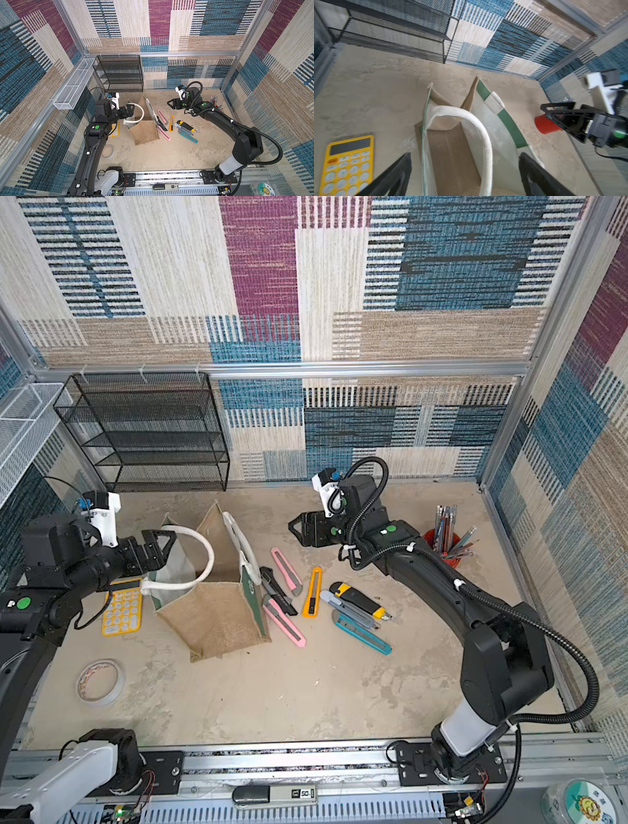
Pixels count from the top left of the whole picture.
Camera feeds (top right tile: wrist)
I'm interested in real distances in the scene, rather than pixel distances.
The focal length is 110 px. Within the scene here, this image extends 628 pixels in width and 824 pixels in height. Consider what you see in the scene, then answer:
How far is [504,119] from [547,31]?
563mm

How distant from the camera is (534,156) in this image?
0.189 metres

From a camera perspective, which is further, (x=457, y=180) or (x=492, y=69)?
(x=492, y=69)

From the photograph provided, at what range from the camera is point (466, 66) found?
59.9 centimetres

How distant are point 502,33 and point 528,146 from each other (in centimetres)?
49.0

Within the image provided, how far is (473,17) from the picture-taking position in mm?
446

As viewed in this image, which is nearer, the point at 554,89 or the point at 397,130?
the point at 397,130

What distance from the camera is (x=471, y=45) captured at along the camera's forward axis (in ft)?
1.799

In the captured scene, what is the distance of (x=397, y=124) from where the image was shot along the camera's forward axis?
344mm

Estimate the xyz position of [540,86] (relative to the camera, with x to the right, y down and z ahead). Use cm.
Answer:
(59.1, -6.7, 86.5)

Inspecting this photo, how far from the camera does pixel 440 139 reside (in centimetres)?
37.2

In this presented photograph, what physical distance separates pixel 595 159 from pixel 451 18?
0.976 m

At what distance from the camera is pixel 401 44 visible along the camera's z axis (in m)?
0.475

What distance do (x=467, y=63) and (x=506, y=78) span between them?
0.876 ft

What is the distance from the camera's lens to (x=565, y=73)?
0.748m

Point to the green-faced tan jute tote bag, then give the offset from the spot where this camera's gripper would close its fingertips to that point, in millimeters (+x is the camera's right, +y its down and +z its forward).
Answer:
(449, 152), offset (-52, 127, 267)

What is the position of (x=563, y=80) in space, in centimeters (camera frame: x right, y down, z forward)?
(67.3, -9.6, 75.7)

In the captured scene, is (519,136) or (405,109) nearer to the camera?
(519,136)
